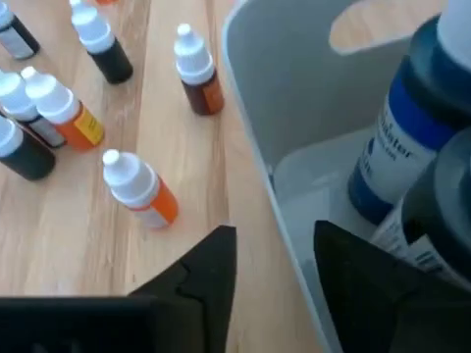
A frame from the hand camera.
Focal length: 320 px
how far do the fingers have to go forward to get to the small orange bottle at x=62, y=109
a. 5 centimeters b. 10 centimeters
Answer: a.
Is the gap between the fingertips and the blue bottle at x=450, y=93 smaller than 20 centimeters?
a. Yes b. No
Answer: a.
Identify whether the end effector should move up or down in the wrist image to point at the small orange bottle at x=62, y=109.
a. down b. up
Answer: b.
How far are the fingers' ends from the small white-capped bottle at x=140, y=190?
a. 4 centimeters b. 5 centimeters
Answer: b.
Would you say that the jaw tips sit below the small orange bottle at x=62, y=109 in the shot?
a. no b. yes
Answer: b.
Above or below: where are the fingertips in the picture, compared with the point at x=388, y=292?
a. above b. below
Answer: a.
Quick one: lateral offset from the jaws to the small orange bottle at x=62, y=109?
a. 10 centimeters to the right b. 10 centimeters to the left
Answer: b.
